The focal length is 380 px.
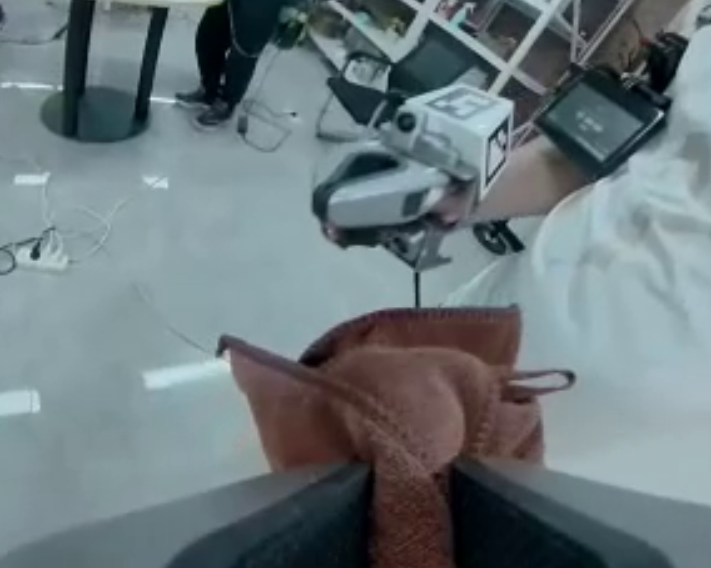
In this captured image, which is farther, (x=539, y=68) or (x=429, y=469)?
(x=539, y=68)

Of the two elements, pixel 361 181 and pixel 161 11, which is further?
pixel 161 11

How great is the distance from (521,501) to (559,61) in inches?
117.01

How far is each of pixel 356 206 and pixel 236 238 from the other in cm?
145.2

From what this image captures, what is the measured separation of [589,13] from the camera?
2.002 meters

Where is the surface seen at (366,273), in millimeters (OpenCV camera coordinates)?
(52, -48, 1804)

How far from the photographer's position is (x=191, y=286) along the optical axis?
1.369m

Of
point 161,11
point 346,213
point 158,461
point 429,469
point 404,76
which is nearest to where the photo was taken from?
point 429,469

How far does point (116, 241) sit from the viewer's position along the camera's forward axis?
1338mm

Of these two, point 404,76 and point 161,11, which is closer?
point 161,11

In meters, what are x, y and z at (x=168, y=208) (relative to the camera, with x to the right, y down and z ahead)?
(-0.801, -0.315, 1.546)

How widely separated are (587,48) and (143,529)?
9.930ft

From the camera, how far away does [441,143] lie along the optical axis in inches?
11.07

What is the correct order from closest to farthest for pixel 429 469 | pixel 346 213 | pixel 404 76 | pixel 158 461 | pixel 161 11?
pixel 429 469, pixel 346 213, pixel 158 461, pixel 161 11, pixel 404 76

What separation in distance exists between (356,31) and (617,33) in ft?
8.071

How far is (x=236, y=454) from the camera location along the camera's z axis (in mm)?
1081

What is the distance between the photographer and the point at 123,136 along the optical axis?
5.440ft

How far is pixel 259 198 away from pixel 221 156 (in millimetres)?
351

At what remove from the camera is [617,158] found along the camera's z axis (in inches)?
11.60

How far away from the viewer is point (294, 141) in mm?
2292

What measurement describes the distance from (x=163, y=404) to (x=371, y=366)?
1181mm

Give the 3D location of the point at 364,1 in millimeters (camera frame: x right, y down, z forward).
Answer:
(16, -2894, 3323)

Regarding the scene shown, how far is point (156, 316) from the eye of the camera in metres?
1.241
